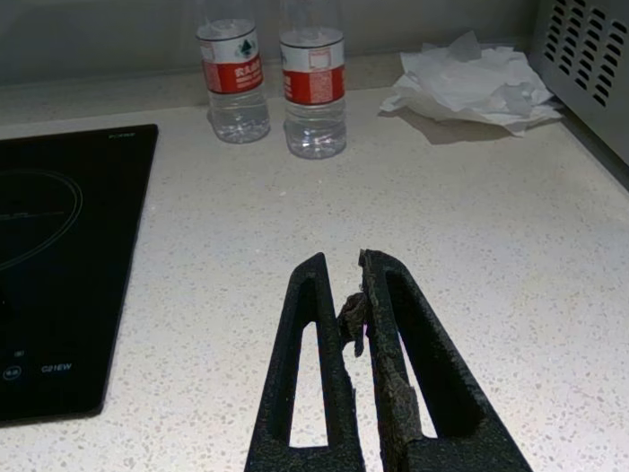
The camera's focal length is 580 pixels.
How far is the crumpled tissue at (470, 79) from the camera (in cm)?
66.8
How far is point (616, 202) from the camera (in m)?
0.530
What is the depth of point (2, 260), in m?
0.506
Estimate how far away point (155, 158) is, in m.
0.640
